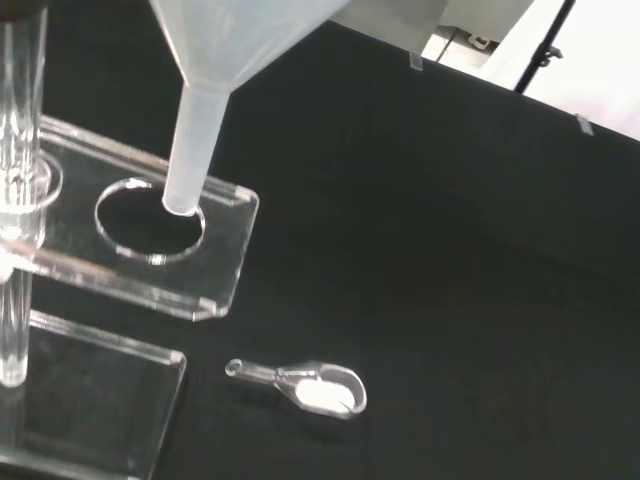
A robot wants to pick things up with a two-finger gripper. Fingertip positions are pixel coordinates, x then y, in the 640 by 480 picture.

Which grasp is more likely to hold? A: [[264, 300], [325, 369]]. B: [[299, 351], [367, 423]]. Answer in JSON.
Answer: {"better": "B", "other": "finger_hits_object"}

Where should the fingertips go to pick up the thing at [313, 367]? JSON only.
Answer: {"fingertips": [[287, 409], [339, 357]]}

